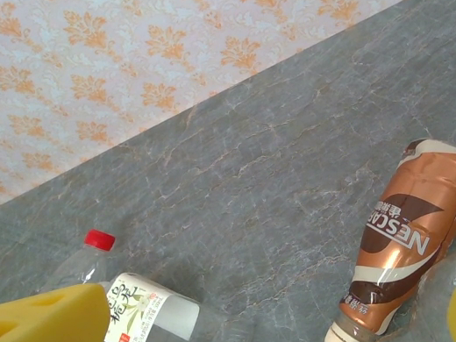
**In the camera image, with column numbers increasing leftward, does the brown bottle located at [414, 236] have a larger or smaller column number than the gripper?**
Smaller.

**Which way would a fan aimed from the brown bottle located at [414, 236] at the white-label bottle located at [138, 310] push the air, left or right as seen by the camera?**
Left.

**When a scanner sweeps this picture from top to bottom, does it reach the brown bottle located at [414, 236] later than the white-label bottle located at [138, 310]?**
No.

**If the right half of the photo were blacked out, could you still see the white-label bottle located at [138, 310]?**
Yes.

